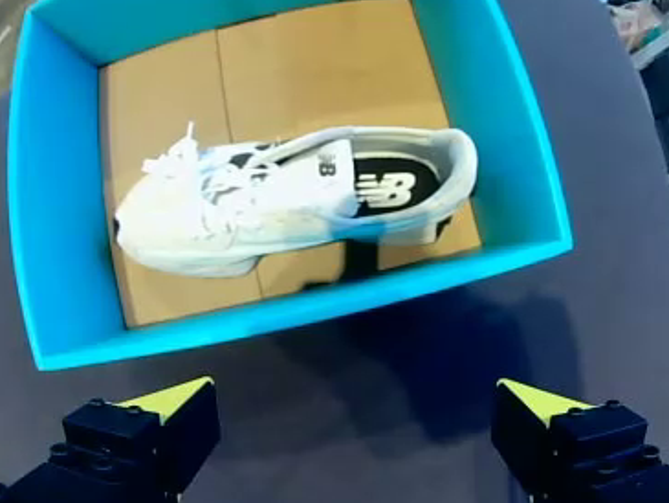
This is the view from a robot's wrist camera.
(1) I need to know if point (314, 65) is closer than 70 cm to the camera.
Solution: Yes.
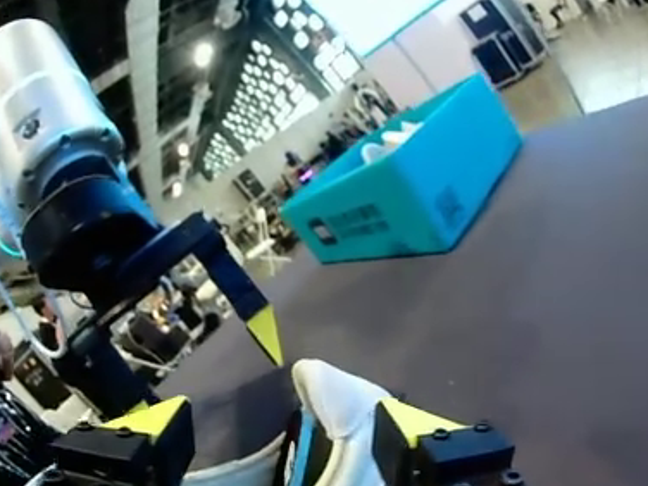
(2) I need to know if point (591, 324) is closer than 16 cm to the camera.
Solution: No.
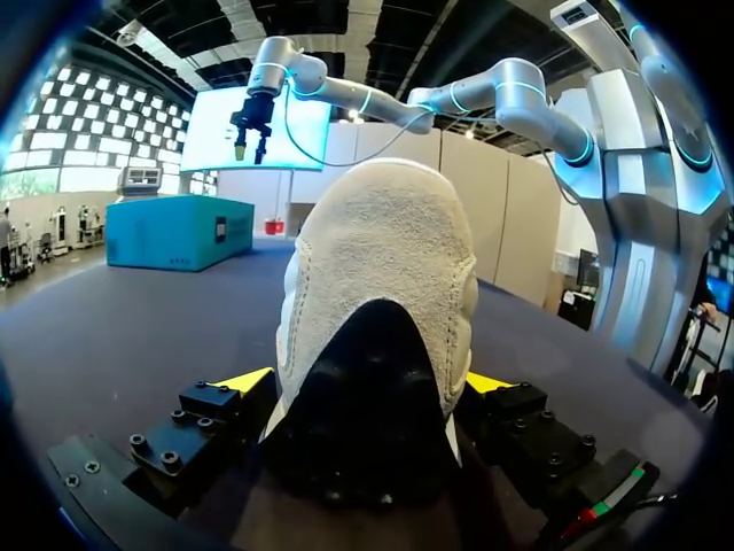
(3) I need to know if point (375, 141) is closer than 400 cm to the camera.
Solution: Yes.
